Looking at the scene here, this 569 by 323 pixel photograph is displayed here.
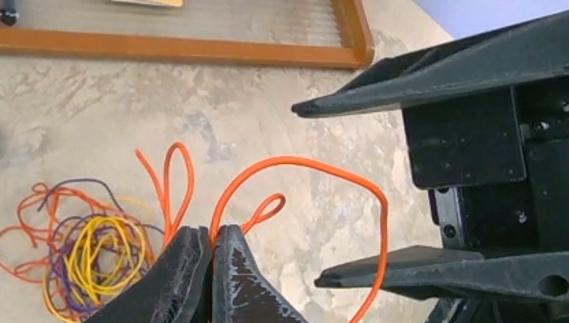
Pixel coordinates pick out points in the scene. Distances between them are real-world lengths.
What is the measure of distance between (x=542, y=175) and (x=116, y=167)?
36.6cm

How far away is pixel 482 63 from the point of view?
0.209 metres

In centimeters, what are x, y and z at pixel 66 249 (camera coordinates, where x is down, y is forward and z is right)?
(6.4, 42.2, -16.0)

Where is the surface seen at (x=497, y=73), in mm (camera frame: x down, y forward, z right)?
(-31, 208, 73)

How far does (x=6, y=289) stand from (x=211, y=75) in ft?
0.884

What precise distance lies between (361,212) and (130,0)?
302 mm

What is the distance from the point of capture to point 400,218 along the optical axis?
23.54 inches

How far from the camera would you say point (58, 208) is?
466mm

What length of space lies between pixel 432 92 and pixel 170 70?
0.390m

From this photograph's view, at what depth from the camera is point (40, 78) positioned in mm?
503

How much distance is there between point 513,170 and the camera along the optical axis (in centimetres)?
22.7

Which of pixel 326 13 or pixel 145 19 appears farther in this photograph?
pixel 326 13

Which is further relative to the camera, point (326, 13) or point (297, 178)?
point (326, 13)

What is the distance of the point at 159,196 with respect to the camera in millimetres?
503

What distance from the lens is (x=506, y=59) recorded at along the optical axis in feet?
0.683

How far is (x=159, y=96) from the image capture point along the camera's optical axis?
0.544m

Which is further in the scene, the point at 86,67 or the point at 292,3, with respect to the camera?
the point at 292,3

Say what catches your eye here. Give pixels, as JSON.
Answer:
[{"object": "separate orange wire", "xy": [301, 159]}]
